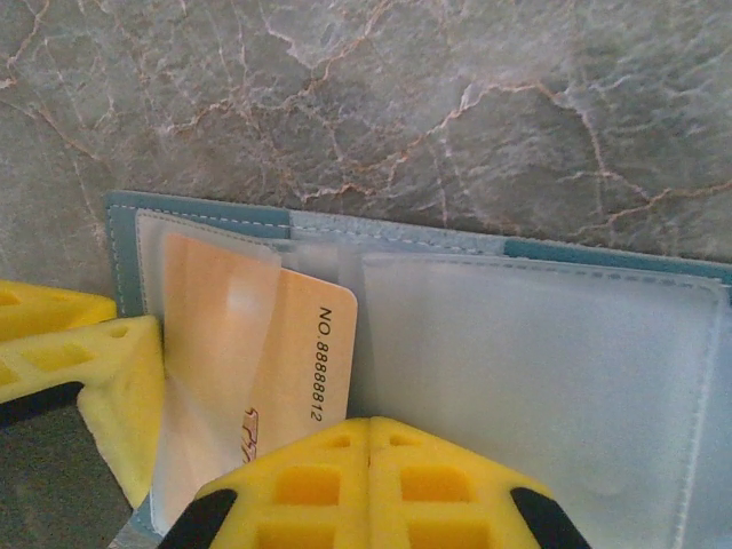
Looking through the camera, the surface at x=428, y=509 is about 6 centimetres away.
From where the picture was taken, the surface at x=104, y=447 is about 8 centimetres away.
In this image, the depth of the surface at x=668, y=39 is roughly 6 centimetres.
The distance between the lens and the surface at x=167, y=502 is 12 centimetres.
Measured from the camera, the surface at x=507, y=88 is 7 centimetres away.
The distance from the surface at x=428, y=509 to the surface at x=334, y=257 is 5 centimetres.
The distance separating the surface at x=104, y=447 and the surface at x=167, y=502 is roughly 5 centimetres.
